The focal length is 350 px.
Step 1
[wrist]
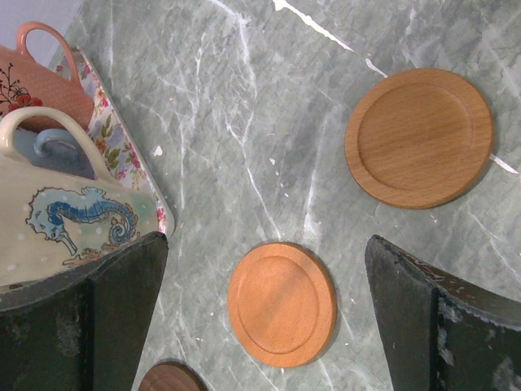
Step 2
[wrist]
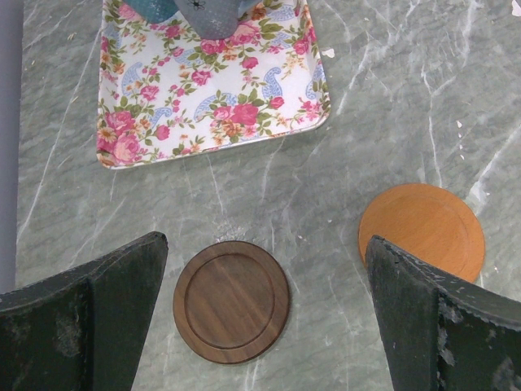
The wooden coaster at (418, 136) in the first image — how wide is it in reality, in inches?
3.5 inches

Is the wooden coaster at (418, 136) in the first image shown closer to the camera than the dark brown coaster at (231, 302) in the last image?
Yep

